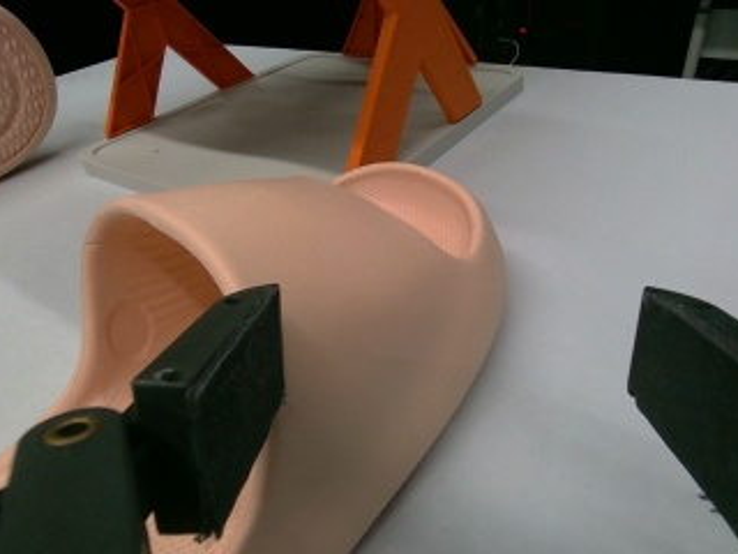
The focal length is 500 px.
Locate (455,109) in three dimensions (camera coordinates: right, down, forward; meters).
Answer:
(0.055, -0.107, 0.316)

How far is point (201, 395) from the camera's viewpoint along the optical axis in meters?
0.063

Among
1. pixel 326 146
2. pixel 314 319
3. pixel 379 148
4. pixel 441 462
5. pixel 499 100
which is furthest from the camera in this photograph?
pixel 499 100

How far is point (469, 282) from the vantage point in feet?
0.536

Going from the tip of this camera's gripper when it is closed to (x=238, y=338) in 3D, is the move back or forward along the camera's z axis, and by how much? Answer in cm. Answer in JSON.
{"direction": "back", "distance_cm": 3.8}

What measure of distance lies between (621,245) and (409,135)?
0.156m

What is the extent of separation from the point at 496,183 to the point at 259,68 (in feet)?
1.206

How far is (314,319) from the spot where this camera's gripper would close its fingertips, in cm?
3.1

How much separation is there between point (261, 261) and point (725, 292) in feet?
0.590

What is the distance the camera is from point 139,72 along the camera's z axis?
393 millimetres

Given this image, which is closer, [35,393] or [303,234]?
[303,234]

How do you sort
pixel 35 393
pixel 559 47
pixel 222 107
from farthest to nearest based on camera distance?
pixel 559 47, pixel 222 107, pixel 35 393

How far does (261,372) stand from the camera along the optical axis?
0.264ft

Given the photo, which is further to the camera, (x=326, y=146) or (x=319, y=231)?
(x=326, y=146)

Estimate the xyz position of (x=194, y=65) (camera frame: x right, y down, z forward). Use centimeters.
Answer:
(-14.3, -17.5, 42.5)

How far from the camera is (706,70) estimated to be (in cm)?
174.1

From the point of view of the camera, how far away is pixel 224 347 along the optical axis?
2.79 inches

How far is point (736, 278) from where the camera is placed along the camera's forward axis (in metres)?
0.192

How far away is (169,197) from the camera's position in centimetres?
13.4

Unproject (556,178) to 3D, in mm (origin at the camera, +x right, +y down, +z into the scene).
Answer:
(106, -55, 275)

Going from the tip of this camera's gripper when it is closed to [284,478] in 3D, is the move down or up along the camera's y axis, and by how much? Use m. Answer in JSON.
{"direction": "down", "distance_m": 0.033}

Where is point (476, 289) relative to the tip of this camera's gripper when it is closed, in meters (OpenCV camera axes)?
(0.018, -0.002, 0.053)

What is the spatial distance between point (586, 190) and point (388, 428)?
194 mm

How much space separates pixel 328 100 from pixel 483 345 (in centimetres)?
29.5

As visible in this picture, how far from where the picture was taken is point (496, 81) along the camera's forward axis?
384 mm

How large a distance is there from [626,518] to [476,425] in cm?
4.9

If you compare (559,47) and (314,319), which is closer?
(314,319)
